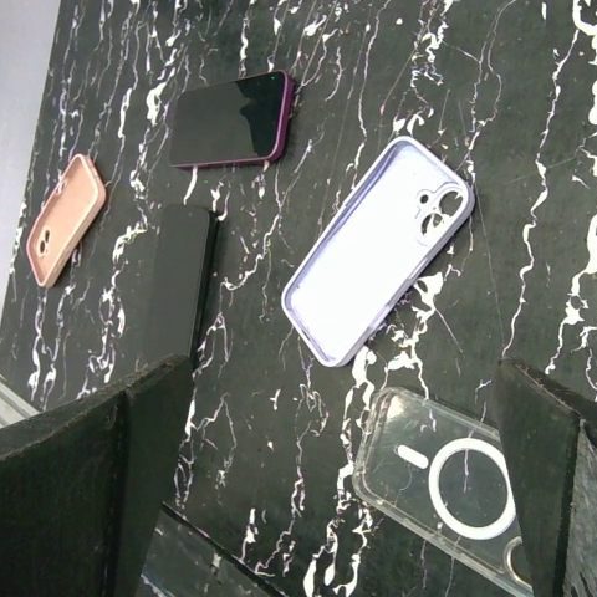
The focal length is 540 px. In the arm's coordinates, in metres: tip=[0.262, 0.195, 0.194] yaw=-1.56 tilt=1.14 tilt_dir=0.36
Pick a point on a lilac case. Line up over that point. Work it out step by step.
Lilac case: pixel (394, 224)
Where the gripper would land: (547, 374)
Error right in the image ≈ -0.092 m
Error up in the image ≈ 0.099 m
Image right, in the arm's axes = (cos(yaw), sin(yaw)) = (cos(-1.56), sin(-1.56)) = (0.011, -1.000)
Image up, in the arm's axes = (-sin(yaw), cos(yaw)) = (1.000, 0.011)
Move = error right · image right + error up · image up = -0.092 · (0.011, -1.000) + 0.099 · (1.000, 0.011) = (0.098, 0.093) m
Target = tip + move = (0.262, 0.195) + (0.098, 0.093) = (0.360, 0.288) m
Distance to move = √(0.098² + 0.093²) = 0.135 m
Lined up before the move (within 0.02 m)? 0.135 ≥ 0.02, so no
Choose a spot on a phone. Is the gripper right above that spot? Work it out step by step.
Phone: pixel (233, 115)
Where the gripper would land: (547, 374)
Error right in the image ≈ -0.241 m
Error up in the image ≈ 0.219 m
Image right, in the arm's axes = (cos(yaw), sin(yaw)) = (cos(-1.56), sin(-1.56)) = (0.011, -1.000)
Image up, in the arm's axes = (-sin(yaw), cos(yaw)) = (1.000, 0.011)
Move = error right · image right + error up · image up = -0.241 · (0.011, -1.000) + 0.219 · (1.000, 0.011) = (0.216, 0.243) m
Target = tip + move = (0.262, 0.195) + (0.216, 0.243) = (0.478, 0.438) m
Distance to move = √(0.216² + 0.243²) = 0.325 m
Lined up (within 0.02 m)? 0.325 ≥ 0.02, so no
